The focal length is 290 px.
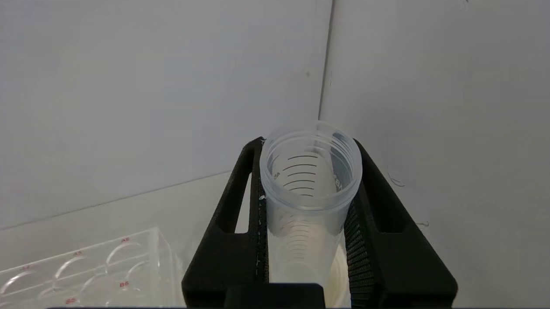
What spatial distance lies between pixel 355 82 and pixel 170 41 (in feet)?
0.524

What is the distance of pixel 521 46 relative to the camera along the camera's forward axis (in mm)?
118

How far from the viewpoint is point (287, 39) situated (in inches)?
10.48

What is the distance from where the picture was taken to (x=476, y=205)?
15.9 centimetres

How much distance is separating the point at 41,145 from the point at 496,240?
1.163 ft

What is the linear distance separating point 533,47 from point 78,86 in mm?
291

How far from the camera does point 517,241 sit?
0.140 m

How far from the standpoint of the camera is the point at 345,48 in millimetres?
253

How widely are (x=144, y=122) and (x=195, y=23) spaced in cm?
10.9

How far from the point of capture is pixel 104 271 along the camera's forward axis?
0.251 metres

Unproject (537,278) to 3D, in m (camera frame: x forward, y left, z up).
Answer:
(0.135, -0.127, -0.060)

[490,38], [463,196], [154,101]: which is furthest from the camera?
[154,101]

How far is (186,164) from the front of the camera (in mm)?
337

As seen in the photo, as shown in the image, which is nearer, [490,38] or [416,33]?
[490,38]

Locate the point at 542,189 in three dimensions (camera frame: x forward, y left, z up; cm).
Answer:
(12.3, -11.8, -1.5)

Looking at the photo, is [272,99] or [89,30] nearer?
[89,30]

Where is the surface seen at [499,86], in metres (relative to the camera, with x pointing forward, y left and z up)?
(0.131, -0.104, 0.032)

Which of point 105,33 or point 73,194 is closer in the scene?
point 105,33

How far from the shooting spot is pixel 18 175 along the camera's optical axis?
27.4 centimetres

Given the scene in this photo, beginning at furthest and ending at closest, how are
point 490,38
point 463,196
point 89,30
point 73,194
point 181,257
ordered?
point 73,194, point 181,257, point 89,30, point 463,196, point 490,38

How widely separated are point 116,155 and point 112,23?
5.35 inches

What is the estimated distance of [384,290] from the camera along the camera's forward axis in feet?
0.228

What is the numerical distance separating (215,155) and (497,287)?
0.918 feet
